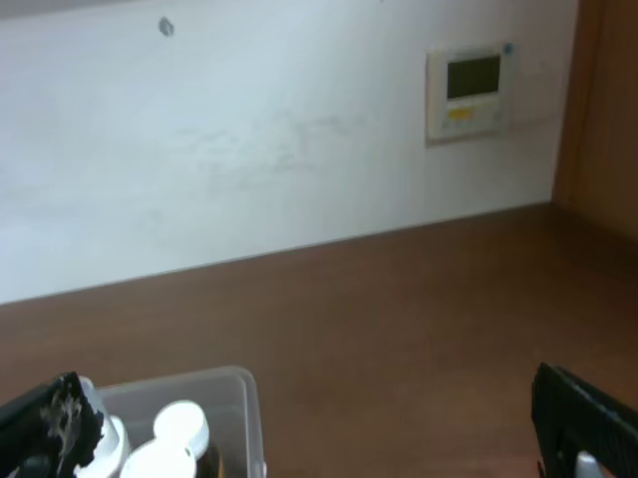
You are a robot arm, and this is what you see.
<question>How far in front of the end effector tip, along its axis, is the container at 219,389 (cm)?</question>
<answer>16.3 centimetres.</answer>
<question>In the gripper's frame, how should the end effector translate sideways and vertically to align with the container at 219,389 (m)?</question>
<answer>Left: 0.052 metres and down: 0.156 metres.</answer>
